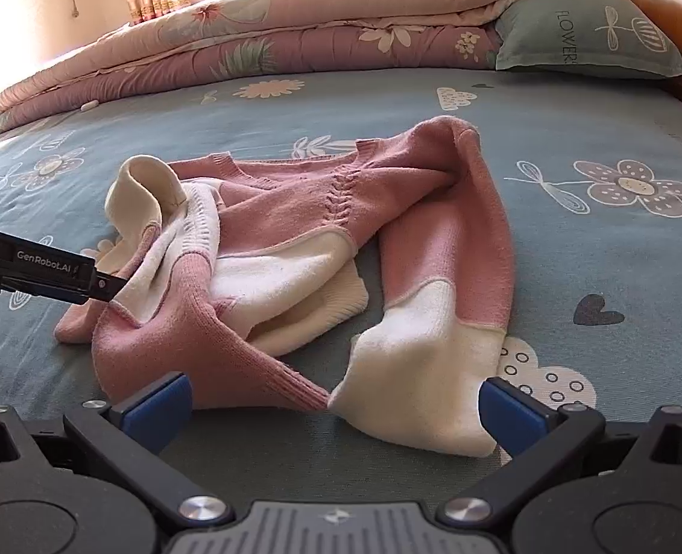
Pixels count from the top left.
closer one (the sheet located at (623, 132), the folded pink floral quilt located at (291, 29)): The sheet
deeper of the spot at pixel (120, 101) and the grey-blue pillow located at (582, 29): The spot at pixel (120, 101)
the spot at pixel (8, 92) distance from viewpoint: 117 cm
